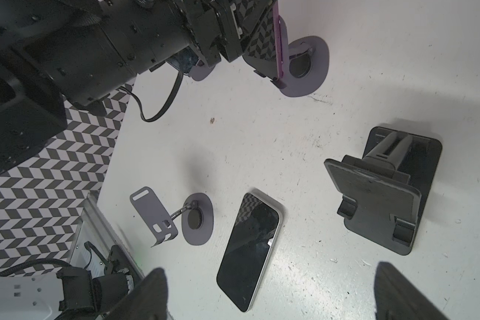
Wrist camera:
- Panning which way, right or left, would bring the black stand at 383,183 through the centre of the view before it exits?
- Right.
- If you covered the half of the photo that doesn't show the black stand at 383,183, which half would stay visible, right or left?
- Right.
